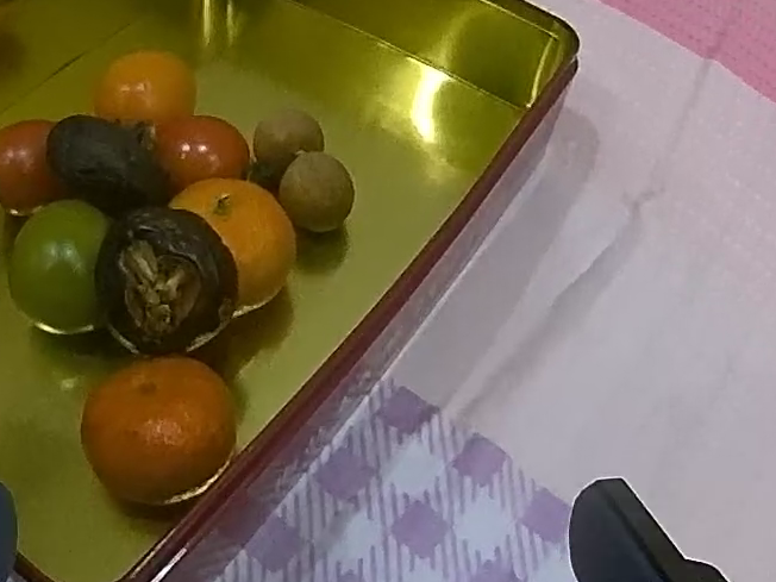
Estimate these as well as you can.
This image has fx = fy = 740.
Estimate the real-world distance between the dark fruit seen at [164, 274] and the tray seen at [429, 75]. The distance is about 16.4 cm.
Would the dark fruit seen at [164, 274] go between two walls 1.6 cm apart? No.
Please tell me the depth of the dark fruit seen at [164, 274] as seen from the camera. It's 17.4 cm away.
